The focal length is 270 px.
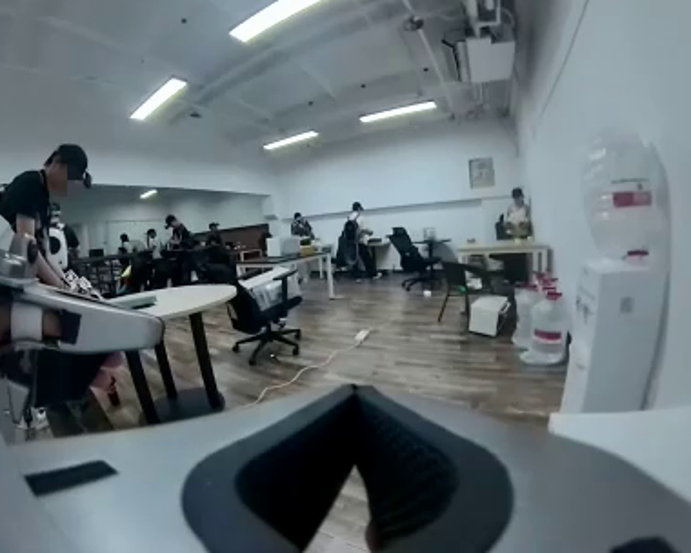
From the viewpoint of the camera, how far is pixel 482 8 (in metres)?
1.502

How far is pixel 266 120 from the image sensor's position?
16.262ft

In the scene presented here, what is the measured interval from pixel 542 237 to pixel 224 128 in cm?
598.6

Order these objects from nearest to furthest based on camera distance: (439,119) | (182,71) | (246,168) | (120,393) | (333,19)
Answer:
(120,393)
(333,19)
(182,71)
(439,119)
(246,168)

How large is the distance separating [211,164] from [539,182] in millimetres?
5787

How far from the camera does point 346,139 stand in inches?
216.62

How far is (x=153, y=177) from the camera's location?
4.210 m

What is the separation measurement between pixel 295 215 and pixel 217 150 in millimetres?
2197

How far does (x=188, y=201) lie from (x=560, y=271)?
7.430 metres

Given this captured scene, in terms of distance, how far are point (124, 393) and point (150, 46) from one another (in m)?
3.836

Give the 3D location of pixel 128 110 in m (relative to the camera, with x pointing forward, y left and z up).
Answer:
(3.555, 3.819, 2.757)

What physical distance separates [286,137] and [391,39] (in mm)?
2801

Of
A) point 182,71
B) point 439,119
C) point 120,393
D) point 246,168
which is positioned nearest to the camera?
point 120,393

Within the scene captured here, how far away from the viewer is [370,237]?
5559mm

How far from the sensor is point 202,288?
1750 mm

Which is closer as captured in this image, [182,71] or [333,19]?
[333,19]

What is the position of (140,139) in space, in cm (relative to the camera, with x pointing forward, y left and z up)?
(388.3, 365.8, 232.4)

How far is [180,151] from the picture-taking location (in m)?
4.539

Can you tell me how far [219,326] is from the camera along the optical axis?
3.264 metres

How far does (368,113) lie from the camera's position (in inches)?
158.73

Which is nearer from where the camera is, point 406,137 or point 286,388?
point 286,388

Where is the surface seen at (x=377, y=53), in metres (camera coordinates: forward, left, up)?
(3.024, -0.405, 3.029)
